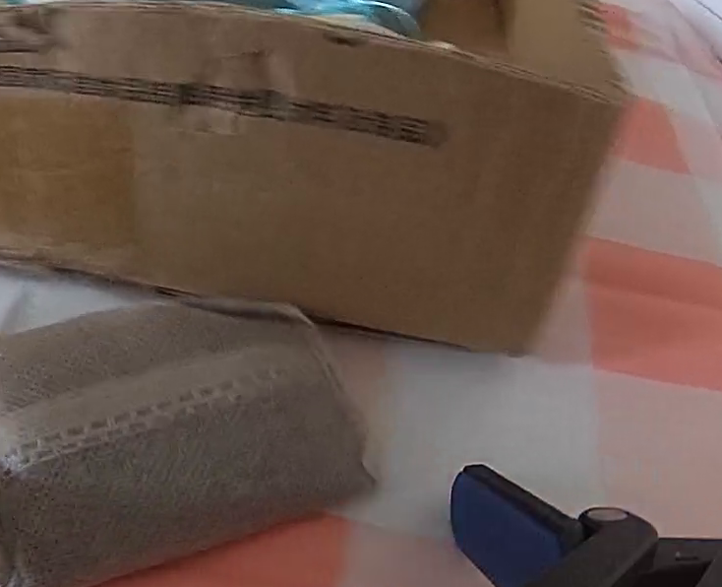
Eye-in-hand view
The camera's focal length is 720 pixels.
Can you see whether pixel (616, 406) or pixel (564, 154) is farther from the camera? Pixel (616, 406)
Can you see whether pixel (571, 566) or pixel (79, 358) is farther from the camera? Pixel (79, 358)
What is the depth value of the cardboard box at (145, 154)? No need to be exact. 15 cm
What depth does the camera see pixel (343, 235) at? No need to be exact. 16 cm
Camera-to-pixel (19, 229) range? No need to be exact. 17 cm
